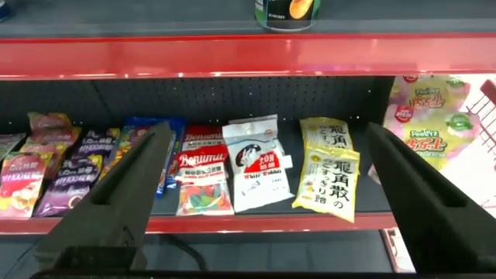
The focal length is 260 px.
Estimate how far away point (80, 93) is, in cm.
67.4
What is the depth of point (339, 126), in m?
0.707
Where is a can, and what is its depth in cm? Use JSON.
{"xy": [284, 15], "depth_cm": 23.9}
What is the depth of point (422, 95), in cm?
60.3
